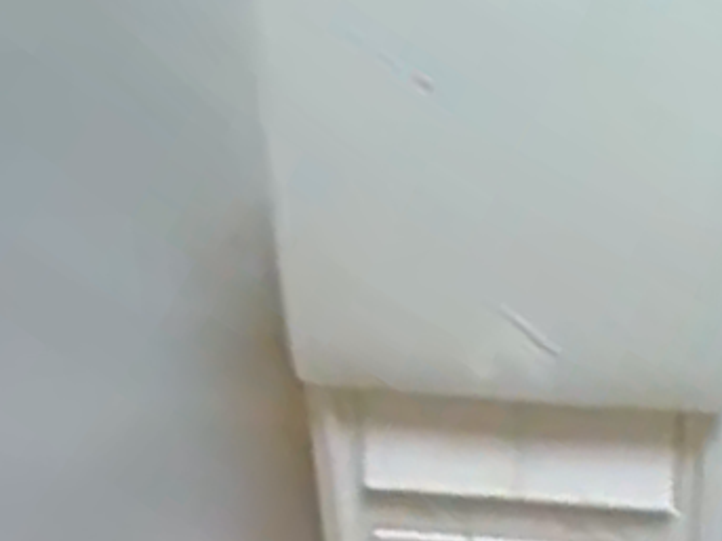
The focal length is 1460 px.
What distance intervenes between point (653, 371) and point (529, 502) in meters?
0.05

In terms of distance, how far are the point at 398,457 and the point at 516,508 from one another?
27mm

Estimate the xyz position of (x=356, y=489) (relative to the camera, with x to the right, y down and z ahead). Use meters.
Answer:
(-0.001, 0.046, 0.312)

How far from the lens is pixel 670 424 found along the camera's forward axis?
0.28 metres

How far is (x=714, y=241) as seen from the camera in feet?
0.83

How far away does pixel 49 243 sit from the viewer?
1.475ft

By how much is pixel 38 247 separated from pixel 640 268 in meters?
0.24

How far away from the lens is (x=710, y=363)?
0.27m

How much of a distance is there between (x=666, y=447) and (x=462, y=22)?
10.1 cm

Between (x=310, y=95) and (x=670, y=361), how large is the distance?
0.08 meters

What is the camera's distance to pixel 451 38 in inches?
9.43

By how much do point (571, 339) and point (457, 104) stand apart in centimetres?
5.2

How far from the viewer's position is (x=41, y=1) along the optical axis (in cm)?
40.1

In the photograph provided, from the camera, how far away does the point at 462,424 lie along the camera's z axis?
29.3 centimetres

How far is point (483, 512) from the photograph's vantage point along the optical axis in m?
0.31

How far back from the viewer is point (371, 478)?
1.007 feet

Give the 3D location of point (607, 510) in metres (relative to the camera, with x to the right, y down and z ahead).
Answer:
(0.051, 0.049, 0.298)

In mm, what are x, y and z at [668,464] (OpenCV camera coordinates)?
(62, 39, 290)
